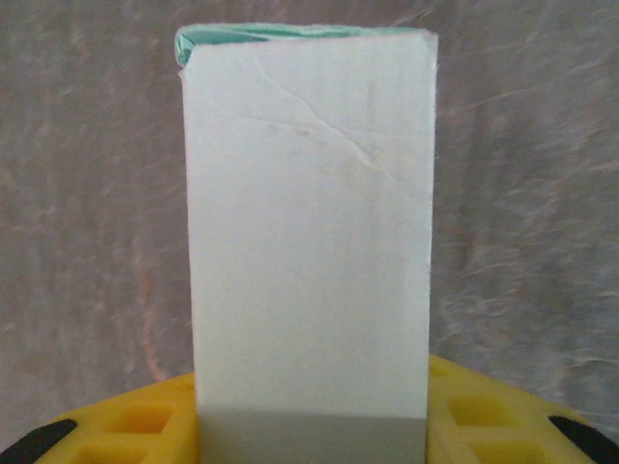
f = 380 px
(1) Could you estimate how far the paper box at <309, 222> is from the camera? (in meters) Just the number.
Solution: 0.063
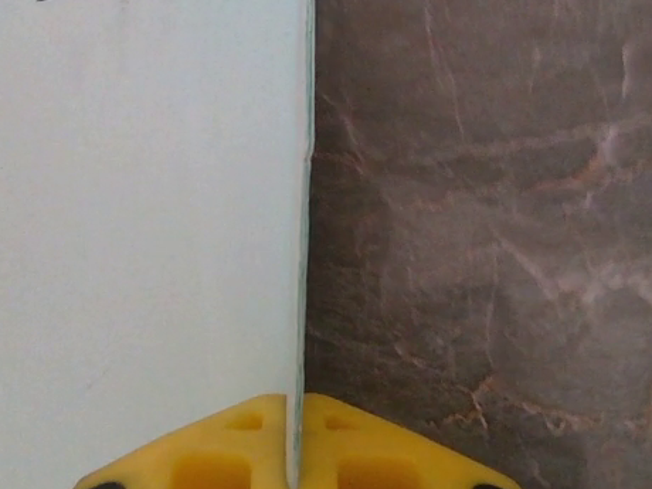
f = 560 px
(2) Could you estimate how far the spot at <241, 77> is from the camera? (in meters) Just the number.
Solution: 0.127
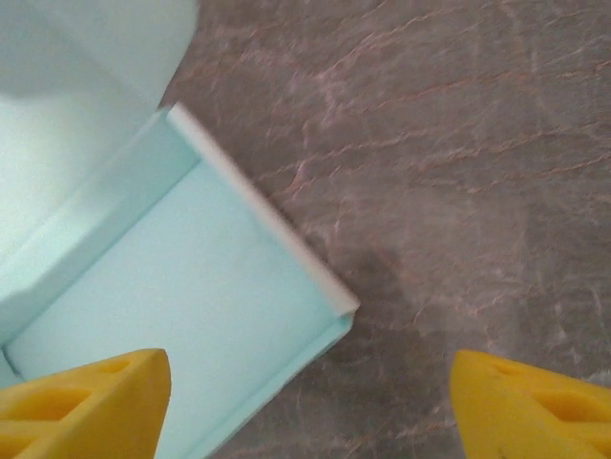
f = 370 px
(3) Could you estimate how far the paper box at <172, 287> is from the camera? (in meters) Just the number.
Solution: 0.174
